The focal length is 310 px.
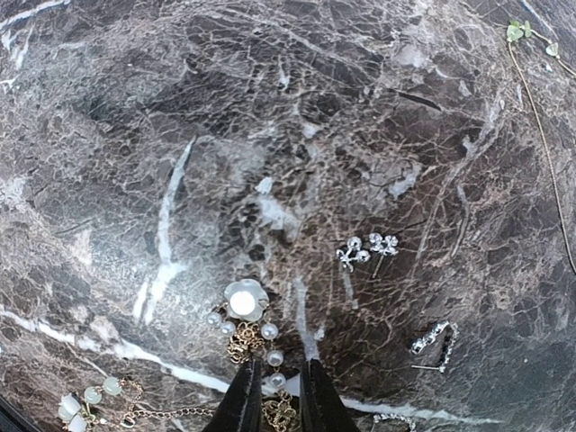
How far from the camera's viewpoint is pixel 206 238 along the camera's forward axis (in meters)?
0.105

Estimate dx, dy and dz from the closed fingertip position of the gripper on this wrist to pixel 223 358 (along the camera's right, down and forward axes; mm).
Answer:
(-21, 0, 11)

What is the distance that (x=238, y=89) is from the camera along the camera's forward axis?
104 millimetres

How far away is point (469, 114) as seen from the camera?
0.099 meters

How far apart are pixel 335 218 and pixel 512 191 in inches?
2.94

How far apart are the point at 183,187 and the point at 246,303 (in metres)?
0.046

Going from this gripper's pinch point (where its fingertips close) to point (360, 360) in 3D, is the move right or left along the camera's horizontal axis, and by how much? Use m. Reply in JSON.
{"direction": "right", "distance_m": 0.029}

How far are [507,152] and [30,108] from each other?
0.704 ft

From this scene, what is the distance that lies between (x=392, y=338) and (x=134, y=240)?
0.334 feet

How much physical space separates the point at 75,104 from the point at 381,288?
145 millimetres

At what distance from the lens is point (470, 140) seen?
0.326ft

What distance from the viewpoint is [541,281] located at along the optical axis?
9.7 centimetres

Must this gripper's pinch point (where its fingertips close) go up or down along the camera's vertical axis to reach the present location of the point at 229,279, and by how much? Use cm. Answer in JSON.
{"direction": "up", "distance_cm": 3.0}

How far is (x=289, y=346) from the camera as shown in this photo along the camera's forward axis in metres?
0.103

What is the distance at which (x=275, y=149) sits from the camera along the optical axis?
103 mm

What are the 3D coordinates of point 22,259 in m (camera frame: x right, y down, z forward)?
(-0.121, 0.020, 0.110)

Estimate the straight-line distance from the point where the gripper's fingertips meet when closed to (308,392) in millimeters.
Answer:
22

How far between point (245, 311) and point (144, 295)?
4.0cm

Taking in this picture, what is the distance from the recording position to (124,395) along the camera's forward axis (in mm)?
107

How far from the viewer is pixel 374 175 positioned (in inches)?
4.00

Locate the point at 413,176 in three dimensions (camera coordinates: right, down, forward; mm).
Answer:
(47, -14, 101)

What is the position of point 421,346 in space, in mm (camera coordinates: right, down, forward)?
(51, 47, 97)
